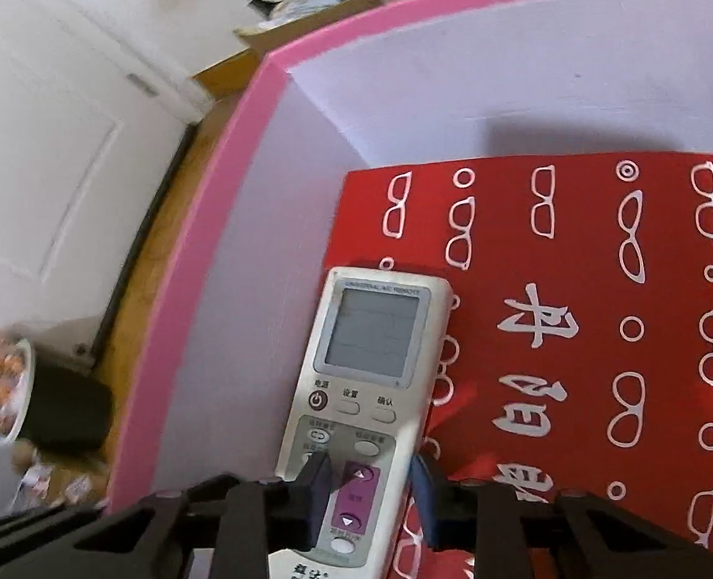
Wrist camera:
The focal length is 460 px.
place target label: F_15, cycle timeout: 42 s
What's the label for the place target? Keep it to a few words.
F_15
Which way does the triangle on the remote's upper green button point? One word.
Purple
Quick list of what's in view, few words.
Remote, glasses-print item, box, door, dark bin, gripper fingers
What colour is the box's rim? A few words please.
Bright pink
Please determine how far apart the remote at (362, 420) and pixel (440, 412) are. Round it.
3 cm
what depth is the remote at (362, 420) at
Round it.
17 cm
